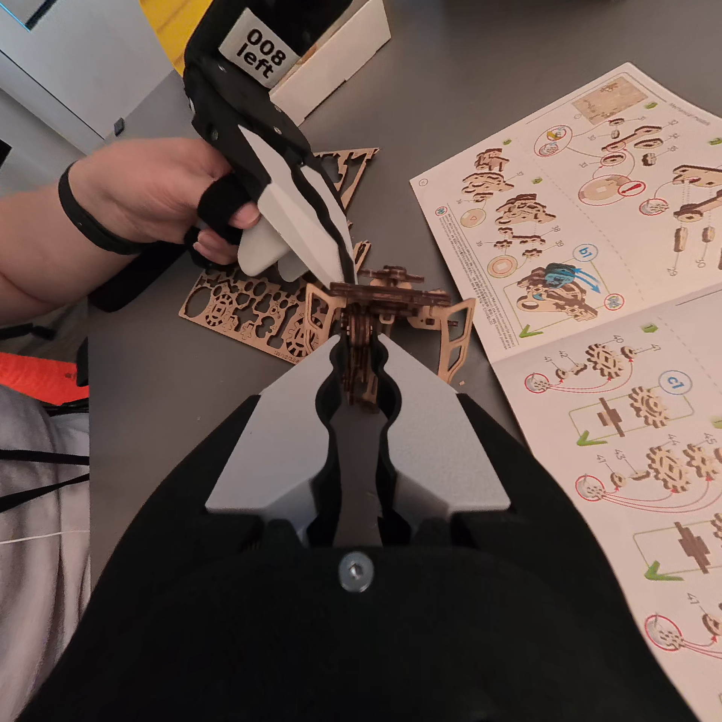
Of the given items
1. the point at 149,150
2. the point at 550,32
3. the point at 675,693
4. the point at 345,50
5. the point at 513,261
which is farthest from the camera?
the point at 345,50

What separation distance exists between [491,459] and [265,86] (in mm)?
259

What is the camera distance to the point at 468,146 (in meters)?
0.211

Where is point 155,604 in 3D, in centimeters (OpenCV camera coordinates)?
(-3.1, 3.7, 4.7)

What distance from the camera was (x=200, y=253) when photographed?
0.748 ft

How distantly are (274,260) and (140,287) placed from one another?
23.2 centimetres

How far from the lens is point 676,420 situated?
12.0 cm

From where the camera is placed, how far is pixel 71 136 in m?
1.830

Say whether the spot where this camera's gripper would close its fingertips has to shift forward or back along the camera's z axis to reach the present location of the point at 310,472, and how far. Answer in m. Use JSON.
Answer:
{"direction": "back", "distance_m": 0.082}

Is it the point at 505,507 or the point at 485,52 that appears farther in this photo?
the point at 485,52

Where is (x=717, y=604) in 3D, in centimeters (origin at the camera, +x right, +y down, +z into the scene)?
(12.0, 8.2, 10.2)

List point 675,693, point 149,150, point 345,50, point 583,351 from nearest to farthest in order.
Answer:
point 675,693, point 583,351, point 149,150, point 345,50

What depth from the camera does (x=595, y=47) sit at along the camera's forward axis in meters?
0.195

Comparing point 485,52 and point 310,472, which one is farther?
point 485,52

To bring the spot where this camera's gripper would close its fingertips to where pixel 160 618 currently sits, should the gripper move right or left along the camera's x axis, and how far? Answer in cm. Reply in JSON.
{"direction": "left", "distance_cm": 2.8}

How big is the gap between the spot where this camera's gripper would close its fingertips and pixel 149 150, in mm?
186

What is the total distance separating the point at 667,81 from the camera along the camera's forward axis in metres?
0.170

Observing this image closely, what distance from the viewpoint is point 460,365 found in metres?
0.153

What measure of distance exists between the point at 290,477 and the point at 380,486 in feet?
0.272

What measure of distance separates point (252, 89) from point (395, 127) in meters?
0.114

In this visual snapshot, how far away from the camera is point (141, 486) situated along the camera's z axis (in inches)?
8.96

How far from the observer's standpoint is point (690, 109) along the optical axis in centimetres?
15.7

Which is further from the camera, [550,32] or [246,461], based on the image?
[550,32]

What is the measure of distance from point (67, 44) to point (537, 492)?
9.954 feet

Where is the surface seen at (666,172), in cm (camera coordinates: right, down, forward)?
(15.0, -9.2, 14.8)

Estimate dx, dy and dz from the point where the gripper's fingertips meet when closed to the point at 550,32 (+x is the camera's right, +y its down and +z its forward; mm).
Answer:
(136, -220, 62)

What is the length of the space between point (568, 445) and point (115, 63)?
301.2 centimetres
